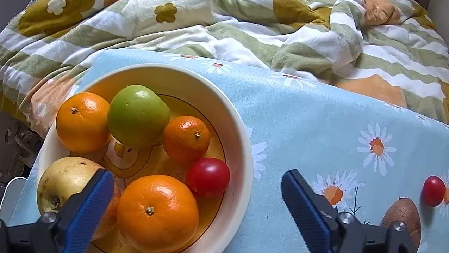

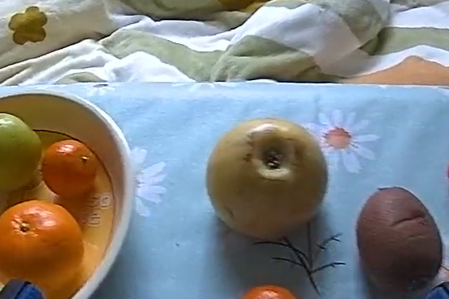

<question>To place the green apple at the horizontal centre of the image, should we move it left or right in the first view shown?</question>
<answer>right</answer>
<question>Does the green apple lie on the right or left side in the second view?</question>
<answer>left</answer>
